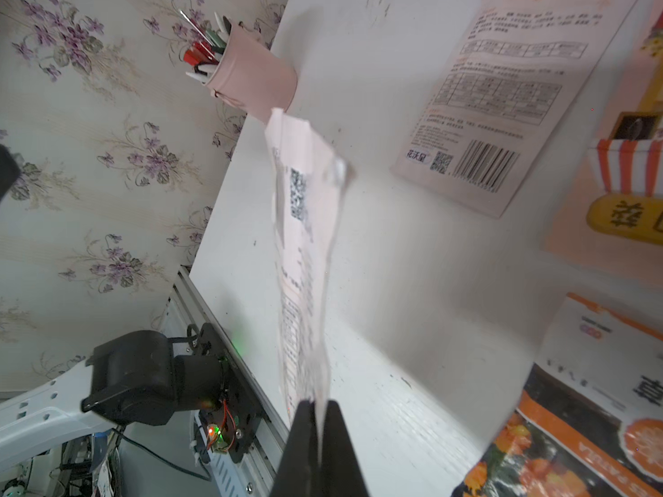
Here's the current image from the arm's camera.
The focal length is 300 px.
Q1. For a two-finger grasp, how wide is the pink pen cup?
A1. About 11.2 cm.

